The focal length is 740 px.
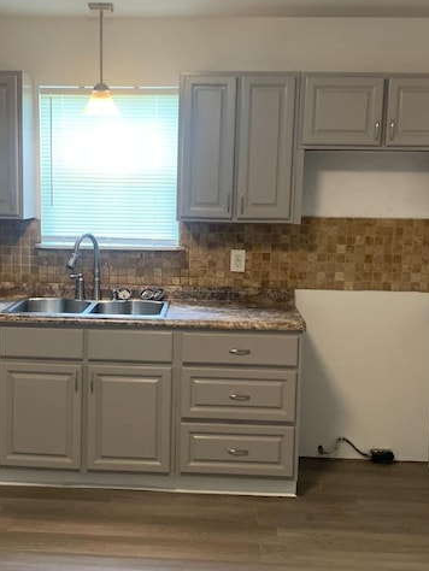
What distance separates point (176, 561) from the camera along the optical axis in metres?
3.00

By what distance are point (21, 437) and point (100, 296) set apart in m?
0.90

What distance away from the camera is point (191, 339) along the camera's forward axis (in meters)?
3.57

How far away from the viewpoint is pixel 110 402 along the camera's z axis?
11.8ft

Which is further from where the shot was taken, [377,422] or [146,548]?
[377,422]

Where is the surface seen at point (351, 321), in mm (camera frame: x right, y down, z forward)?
(754, 199, 4187)

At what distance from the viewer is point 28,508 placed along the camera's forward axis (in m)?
3.42

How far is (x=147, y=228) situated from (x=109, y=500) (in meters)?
1.51

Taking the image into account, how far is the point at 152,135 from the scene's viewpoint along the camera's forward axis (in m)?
4.11

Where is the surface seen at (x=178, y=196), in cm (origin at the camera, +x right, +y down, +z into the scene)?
(-19, -46, 384)

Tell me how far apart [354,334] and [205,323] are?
1050 millimetres

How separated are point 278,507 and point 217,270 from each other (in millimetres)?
1320

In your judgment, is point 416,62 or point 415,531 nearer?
point 415,531

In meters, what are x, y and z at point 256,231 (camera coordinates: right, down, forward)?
(0.23, -0.30, 4.14)

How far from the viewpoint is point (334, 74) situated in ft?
12.3

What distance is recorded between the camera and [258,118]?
378 centimetres

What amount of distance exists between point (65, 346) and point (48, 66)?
159cm

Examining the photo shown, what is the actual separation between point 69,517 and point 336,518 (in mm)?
1240

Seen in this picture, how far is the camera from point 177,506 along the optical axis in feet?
11.6

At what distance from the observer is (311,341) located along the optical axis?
419cm
